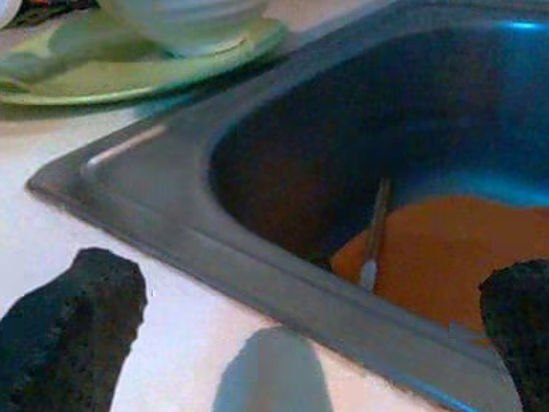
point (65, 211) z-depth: 9.7 inches
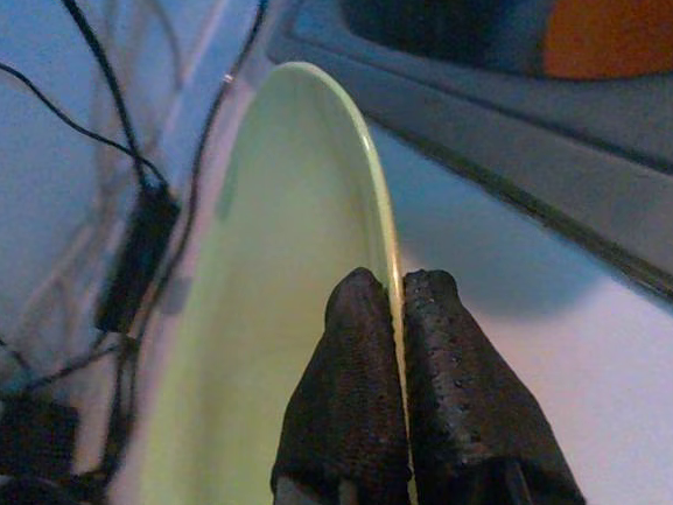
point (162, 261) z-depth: 16.2 inches
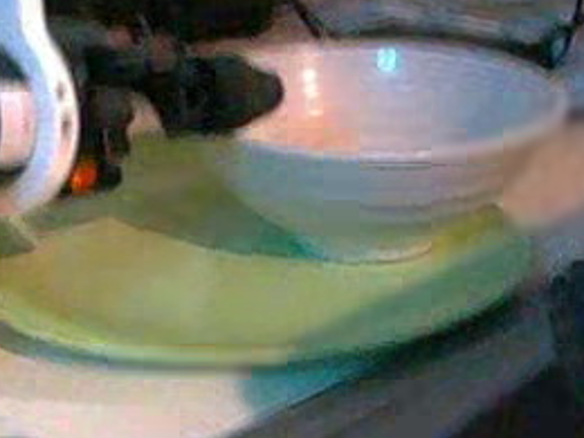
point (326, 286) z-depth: 14.0 inches
